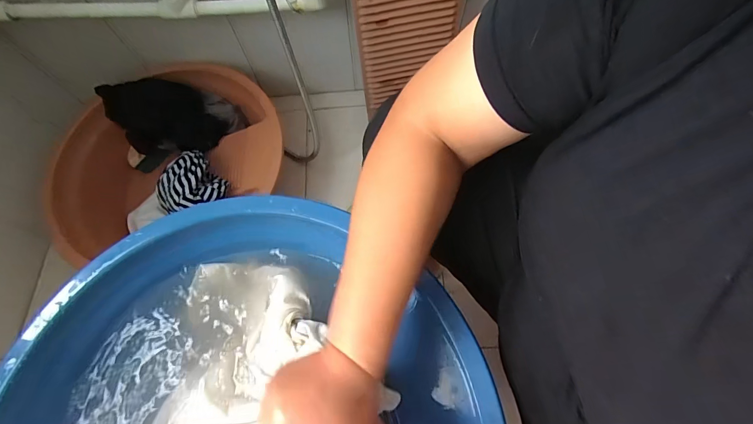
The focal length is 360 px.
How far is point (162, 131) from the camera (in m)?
0.797
